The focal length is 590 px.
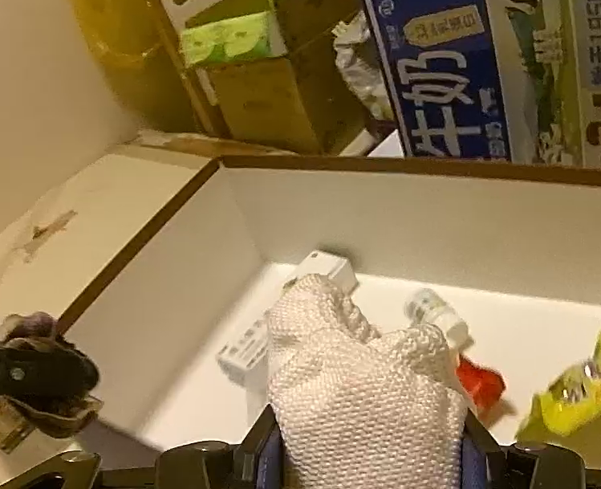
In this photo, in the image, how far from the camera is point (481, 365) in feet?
1.151

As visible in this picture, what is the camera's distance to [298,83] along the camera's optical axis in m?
1.233

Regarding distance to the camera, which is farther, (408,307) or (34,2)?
(34,2)

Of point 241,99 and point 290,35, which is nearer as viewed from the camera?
point 290,35

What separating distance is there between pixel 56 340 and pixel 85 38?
5.056 feet

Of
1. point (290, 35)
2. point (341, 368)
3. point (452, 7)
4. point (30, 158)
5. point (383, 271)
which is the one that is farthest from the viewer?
point (30, 158)

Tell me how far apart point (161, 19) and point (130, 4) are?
0.394 ft

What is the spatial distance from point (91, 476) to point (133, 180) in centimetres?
150.5

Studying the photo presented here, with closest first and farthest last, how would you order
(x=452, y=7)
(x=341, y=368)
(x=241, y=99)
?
(x=341, y=368) → (x=452, y=7) → (x=241, y=99)

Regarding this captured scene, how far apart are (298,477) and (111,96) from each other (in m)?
1.749

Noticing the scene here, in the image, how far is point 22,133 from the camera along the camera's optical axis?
5.045ft

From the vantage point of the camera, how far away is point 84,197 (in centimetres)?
154.7

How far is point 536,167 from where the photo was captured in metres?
0.343

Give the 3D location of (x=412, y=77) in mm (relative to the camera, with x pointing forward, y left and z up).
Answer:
(445, -84, 129)

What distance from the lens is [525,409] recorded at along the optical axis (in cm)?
34.6

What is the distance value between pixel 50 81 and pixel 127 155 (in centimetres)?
31.7

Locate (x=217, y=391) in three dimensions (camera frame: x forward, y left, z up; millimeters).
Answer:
(448, 65, -111)

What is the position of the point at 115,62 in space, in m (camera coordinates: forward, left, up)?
(1.571, 0.524, 0.507)

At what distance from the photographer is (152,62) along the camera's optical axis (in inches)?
61.00

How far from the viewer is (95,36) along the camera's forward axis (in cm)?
153.2

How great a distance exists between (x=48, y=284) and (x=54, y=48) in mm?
697

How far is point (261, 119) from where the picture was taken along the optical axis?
1.364 m
